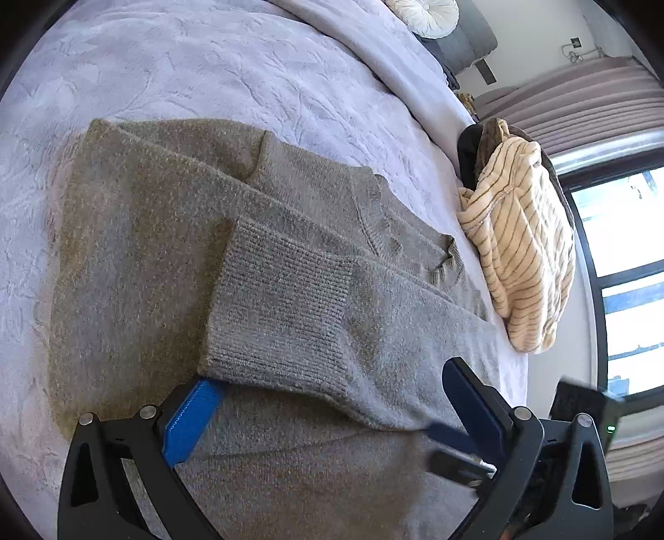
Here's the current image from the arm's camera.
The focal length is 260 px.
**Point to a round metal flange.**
There isn't a round metal flange in this view.

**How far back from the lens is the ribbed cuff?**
Approx. 12.1 centimeters.

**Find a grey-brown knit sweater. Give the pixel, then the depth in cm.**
(137, 266), 8.5 centimeters

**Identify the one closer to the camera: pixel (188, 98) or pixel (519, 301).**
Pixel (188, 98).

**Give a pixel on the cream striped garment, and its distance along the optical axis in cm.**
(523, 249), 34.2 centimeters

